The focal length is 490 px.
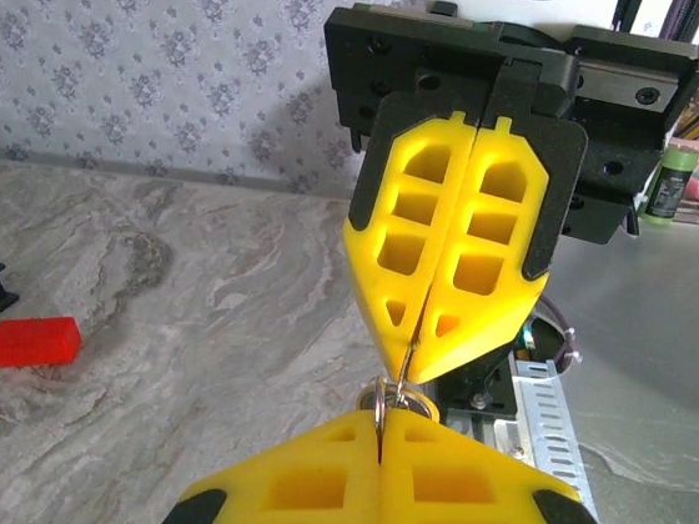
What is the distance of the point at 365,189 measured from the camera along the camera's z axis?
12.3cm

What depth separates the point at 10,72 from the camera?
73.0 cm

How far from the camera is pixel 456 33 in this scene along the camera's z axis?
0.131 meters

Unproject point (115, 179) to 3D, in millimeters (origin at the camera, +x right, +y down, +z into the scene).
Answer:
(-331, -117, 702)

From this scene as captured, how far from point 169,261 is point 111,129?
331mm

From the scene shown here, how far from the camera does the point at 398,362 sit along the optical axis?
113mm

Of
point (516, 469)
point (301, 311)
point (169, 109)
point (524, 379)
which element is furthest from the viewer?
point (169, 109)

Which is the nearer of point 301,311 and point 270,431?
point 270,431

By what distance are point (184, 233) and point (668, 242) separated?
0.649 meters

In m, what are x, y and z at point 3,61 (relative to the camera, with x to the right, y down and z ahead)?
(-0.501, -0.290, 0.721)

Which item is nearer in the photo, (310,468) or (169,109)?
(310,468)

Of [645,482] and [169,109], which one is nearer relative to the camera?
[645,482]

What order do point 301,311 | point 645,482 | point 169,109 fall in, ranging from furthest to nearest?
point 169,109, point 301,311, point 645,482

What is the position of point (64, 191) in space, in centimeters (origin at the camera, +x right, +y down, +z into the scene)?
(-38.1, -9.4, 66.6)

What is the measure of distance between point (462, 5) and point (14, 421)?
0.436 m

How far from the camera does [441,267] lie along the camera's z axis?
0.116 m

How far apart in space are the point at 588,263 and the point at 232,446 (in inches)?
18.66

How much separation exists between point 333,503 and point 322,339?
0.409m

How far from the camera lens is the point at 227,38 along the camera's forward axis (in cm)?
66.2

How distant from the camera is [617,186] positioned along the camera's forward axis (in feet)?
0.495

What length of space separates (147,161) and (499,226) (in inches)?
30.55

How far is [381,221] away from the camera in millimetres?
121

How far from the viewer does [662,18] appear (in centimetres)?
58.1
